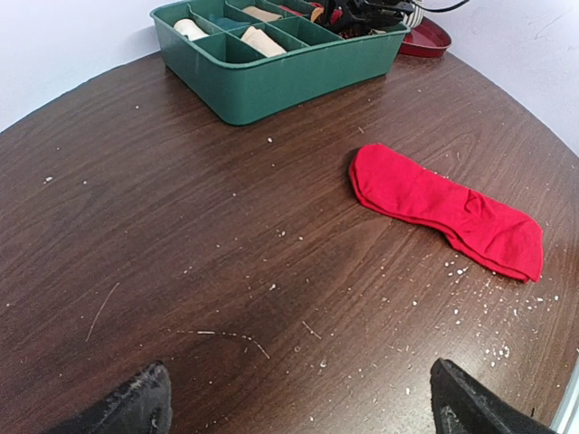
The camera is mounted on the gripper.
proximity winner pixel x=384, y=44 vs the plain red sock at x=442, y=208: the plain red sock at x=442, y=208
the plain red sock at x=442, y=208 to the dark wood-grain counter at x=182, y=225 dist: 239 millimetres
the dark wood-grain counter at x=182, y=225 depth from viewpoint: 246 millimetres
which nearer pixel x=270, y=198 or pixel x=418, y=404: pixel x=418, y=404
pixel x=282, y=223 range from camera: 259 millimetres
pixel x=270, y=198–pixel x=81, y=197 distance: 190 millimetres
